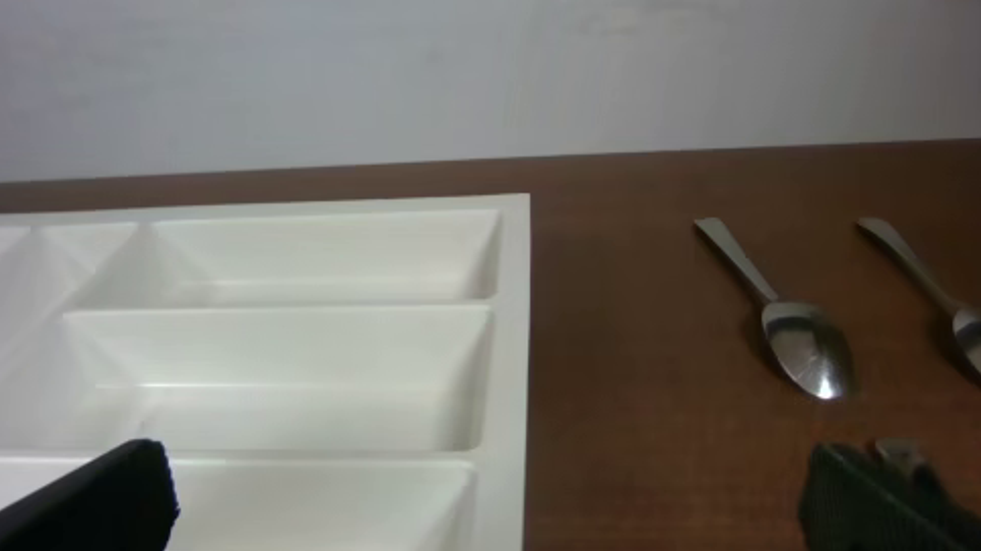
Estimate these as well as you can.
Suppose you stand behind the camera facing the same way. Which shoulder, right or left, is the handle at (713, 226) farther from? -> left
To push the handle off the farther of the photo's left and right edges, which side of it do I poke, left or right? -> right
